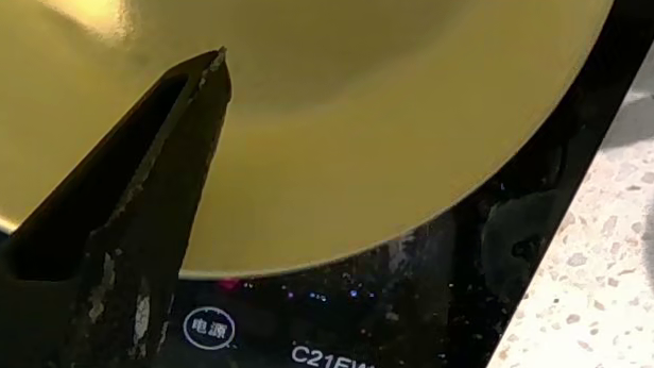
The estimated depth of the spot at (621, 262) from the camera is 17.0 cm.
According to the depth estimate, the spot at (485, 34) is 13.6 cm from the camera.
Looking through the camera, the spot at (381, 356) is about 18.2 cm away.
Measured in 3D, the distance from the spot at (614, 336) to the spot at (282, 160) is 10.1 cm.
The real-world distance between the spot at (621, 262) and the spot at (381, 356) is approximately 6.6 cm.
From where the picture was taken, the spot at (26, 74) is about 14.3 cm away.
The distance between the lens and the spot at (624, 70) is 14.9 cm.
